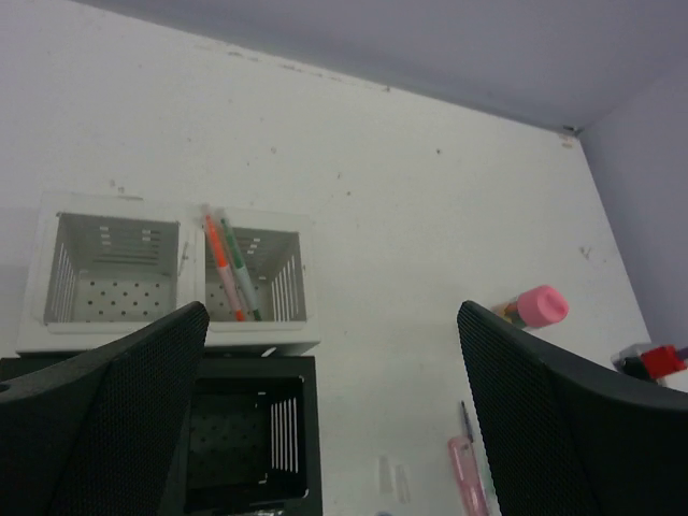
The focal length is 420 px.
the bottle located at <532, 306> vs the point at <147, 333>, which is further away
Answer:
bottle located at <532, 306>
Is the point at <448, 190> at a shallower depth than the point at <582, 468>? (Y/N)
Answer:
N.
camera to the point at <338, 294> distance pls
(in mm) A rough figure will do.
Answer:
484
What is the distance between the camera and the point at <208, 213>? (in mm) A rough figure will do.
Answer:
308
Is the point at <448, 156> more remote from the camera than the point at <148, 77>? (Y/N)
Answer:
Y.
